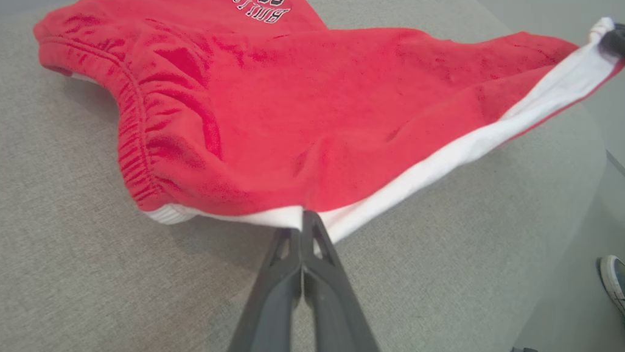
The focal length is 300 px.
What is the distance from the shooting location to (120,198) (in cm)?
18.6

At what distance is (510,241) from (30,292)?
0.36 meters

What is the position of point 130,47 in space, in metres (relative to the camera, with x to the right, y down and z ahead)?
(-0.108, -0.076, 0.179)

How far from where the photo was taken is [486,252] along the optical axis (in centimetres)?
25.9

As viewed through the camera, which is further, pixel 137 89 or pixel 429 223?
pixel 429 223

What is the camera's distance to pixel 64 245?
0.536ft

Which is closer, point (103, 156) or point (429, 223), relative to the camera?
point (103, 156)

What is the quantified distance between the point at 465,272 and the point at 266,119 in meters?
0.20

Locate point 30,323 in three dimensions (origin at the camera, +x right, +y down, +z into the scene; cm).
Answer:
(-14.6, 7.6, 14.1)

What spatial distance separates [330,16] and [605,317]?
0.91 meters

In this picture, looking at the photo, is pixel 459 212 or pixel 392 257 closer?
pixel 392 257

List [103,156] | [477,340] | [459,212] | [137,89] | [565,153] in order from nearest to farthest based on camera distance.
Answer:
[137,89], [103,156], [477,340], [459,212], [565,153]

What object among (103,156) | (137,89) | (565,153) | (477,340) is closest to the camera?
(137,89)

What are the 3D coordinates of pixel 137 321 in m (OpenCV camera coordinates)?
(-0.099, 0.082, 0.159)

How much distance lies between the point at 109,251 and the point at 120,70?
0.347 feet

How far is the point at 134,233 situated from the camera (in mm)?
179

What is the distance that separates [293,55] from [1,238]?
22.6 cm

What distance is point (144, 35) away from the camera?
184 mm

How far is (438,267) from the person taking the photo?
9.38 inches

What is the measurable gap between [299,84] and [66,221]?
182mm

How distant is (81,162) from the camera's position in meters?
0.19

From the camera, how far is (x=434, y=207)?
0.871 ft

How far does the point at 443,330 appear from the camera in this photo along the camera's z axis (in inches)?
8.42
